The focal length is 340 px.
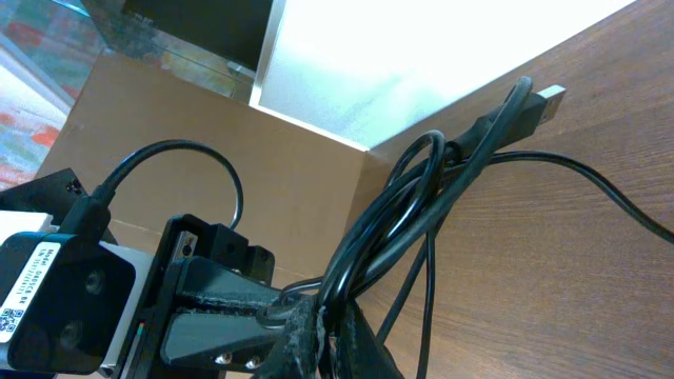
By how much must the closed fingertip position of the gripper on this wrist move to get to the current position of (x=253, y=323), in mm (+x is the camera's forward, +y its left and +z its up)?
(51, 34, -23)

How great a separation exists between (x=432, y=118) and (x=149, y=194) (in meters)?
0.70

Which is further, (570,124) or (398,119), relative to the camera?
(398,119)

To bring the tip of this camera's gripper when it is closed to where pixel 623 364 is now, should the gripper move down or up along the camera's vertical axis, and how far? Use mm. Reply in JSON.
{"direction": "down", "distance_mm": 109}

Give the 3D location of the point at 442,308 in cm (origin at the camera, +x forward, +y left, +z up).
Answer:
(50.2, -16.0, -17.6)

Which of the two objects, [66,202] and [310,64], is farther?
[310,64]

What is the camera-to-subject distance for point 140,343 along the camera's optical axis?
153 mm

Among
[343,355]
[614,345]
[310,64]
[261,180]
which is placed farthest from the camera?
[261,180]

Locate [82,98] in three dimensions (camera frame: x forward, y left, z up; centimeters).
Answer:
(83.6, 62.1, 22.5)

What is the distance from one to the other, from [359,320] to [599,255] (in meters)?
0.35

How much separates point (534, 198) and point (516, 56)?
9.38 inches

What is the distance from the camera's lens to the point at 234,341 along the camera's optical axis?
142 mm

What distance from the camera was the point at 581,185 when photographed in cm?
36.5

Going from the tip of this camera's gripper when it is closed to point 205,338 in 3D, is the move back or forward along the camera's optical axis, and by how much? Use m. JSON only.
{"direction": "forward", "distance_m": 0.050}

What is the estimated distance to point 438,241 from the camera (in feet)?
1.87

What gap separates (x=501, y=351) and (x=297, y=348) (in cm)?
40.9

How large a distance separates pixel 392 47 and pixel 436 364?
503 mm

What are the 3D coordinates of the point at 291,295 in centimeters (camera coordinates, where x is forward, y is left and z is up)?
(15.2, 1.9, -4.7)

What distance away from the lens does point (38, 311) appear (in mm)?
105

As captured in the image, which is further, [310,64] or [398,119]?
[398,119]

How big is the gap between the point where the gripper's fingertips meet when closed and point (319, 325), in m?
0.02

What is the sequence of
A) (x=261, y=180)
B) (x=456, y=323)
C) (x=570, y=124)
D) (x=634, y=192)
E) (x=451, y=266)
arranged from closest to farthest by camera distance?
(x=634, y=192), (x=570, y=124), (x=456, y=323), (x=451, y=266), (x=261, y=180)

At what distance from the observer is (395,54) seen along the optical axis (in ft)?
1.97

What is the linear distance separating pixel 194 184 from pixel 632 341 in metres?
0.86

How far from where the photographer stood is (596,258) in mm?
326

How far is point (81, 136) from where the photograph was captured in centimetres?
81.9

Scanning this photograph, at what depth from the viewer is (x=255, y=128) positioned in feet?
3.13
